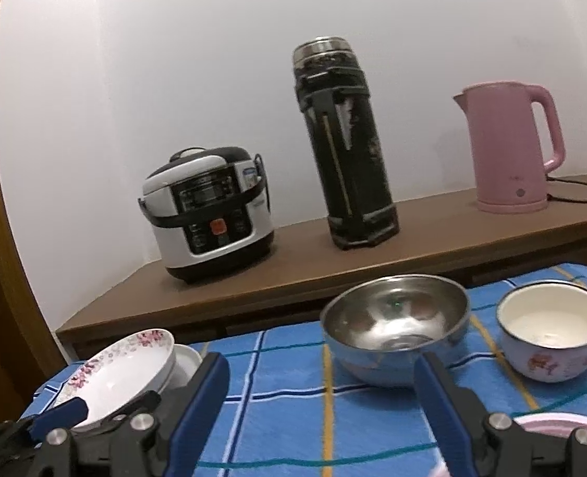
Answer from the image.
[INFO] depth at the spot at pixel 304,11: 66.6 cm
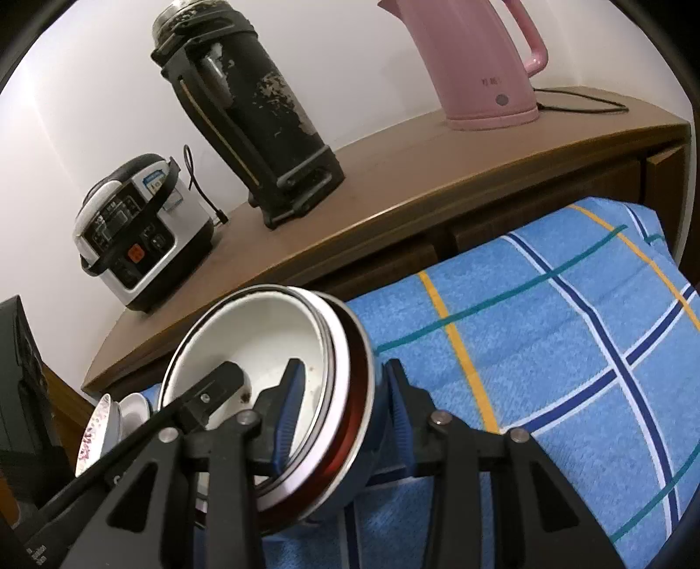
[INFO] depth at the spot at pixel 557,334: 11.0 cm
